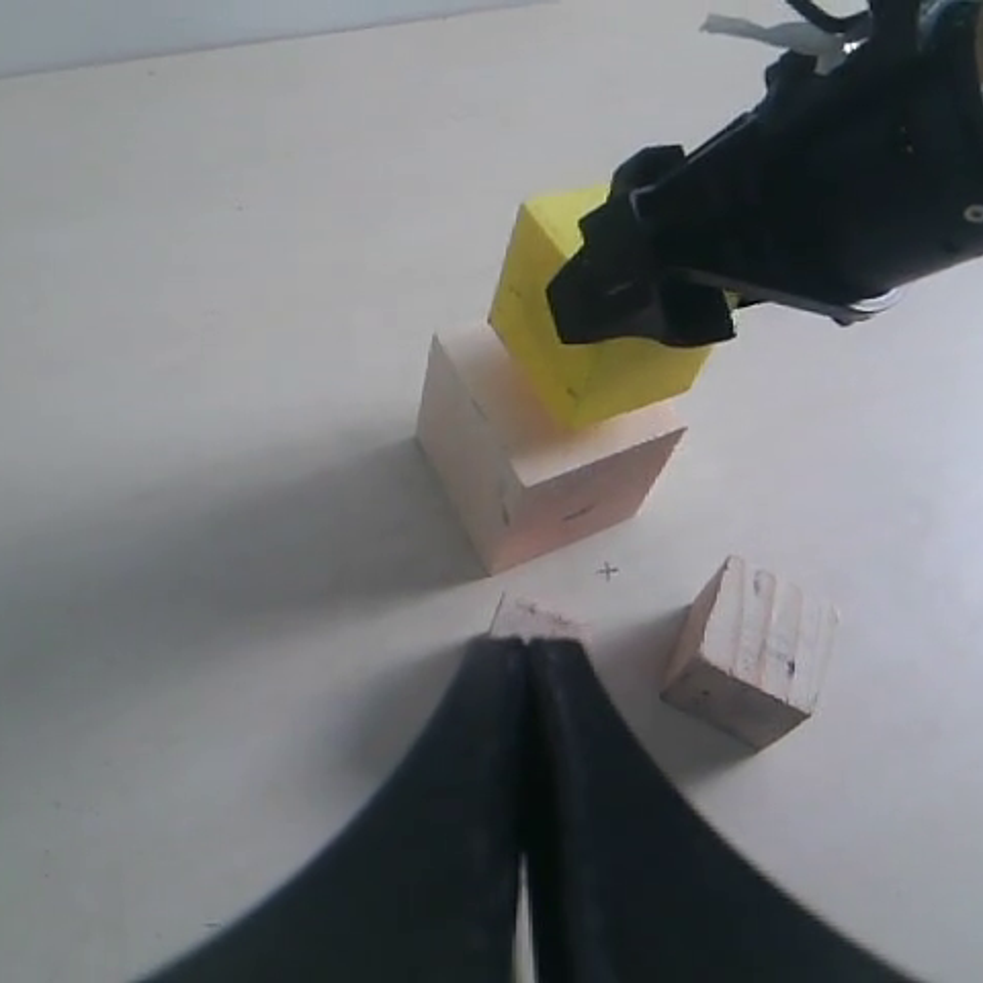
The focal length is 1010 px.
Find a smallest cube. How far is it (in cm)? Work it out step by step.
Position in the image: (754, 650)
Endpoints: (717, 728), (790, 584)
Apparent size = sqrt((790 - 717)**2 + (728 - 584)**2) = 161 px
Actual size ~ 6.8 cm
Depth = focal length * actual size / apparent size = 1010 * 6.8 / 161 = 42.7 cm
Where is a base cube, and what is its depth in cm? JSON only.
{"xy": [535, 486], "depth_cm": 38.3}
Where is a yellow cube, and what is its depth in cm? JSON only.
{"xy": [590, 383], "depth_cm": 35.3}
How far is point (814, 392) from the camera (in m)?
0.54
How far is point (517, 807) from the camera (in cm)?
9.1
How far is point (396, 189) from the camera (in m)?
0.56
